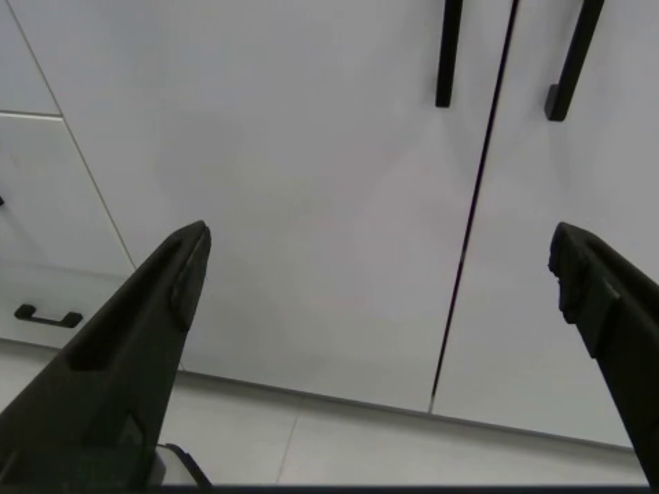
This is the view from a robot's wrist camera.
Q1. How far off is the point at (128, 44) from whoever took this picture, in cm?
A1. Around 36.5cm.

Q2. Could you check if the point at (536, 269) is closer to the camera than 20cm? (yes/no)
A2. No.

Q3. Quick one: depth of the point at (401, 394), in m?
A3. About 0.649m.

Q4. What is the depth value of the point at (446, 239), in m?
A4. It's about 0.428m away.

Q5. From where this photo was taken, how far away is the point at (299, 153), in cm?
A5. Somewhere near 39.8cm.

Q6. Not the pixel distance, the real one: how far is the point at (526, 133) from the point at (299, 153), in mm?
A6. roughly 189mm

